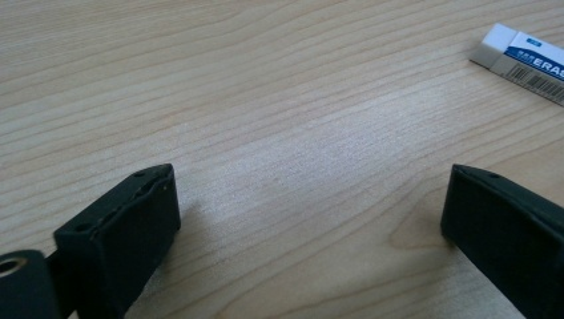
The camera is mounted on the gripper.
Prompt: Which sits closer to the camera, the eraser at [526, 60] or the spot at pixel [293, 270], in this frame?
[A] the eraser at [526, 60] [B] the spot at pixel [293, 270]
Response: B

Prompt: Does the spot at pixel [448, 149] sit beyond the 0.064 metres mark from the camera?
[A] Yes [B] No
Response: A

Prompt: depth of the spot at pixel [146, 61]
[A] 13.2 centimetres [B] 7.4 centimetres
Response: A

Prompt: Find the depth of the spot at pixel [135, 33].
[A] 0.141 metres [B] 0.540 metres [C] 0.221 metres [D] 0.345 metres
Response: A

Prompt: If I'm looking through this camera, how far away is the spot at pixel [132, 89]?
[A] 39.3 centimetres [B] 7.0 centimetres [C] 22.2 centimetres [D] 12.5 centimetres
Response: D

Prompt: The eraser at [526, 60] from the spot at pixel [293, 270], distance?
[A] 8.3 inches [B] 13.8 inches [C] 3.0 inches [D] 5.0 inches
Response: D

